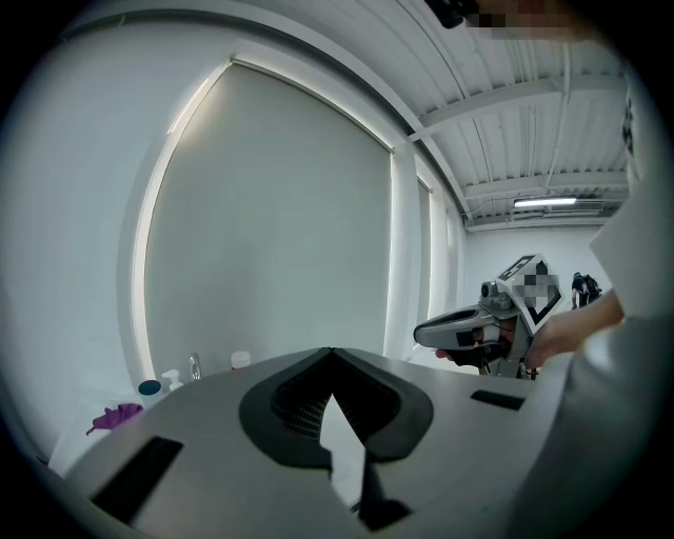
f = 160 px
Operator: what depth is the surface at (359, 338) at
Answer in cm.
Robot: 106.5
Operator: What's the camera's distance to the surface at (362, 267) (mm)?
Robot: 1052
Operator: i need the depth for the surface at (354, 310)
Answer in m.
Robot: 1.017
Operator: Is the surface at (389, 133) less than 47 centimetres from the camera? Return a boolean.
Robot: false
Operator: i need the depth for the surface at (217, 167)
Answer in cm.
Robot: 49.2
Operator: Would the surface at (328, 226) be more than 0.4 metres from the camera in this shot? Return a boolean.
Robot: true
